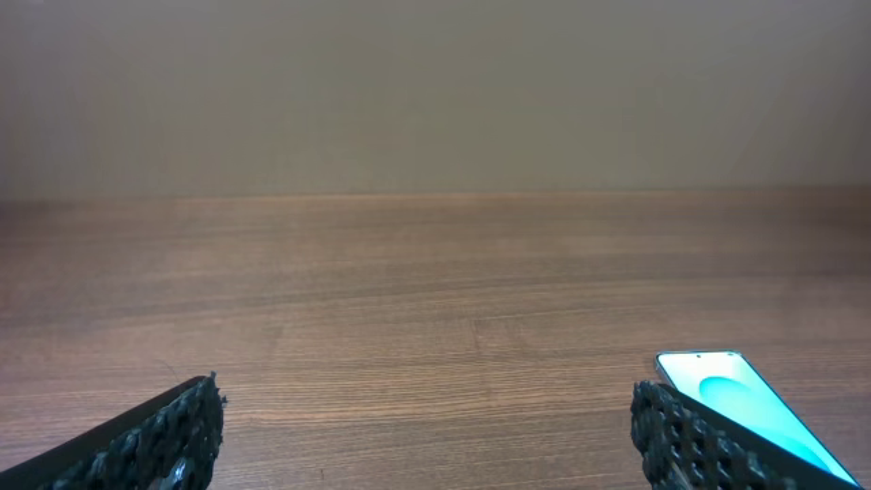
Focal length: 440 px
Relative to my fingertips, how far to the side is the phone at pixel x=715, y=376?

Right 20.6 cm.

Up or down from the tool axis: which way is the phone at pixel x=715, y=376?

Down.

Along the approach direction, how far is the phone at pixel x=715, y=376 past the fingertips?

Approximately 17.7 cm.

